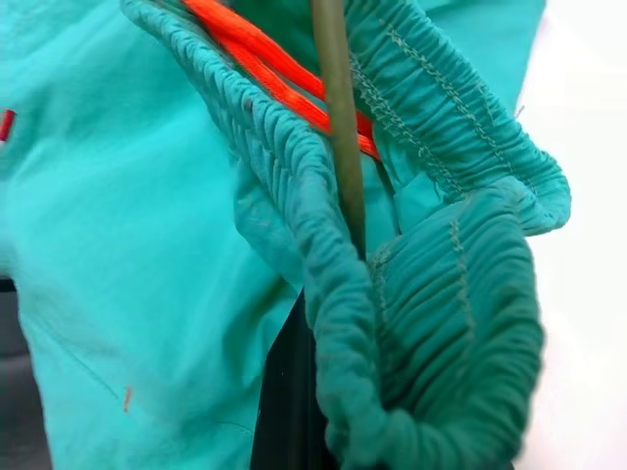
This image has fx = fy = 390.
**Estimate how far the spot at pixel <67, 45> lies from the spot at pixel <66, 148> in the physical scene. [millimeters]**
That's roughly 36 mm.

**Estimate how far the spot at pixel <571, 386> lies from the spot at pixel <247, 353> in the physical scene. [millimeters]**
That's roughly 150 mm.

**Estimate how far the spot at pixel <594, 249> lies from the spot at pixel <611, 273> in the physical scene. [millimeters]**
That's roughly 14 mm.

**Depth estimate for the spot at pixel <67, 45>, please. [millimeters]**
That's 131 mm.

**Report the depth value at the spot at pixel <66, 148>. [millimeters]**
I'd say 128 mm.

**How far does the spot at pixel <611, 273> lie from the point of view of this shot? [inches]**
I'd estimate 7.1 in.

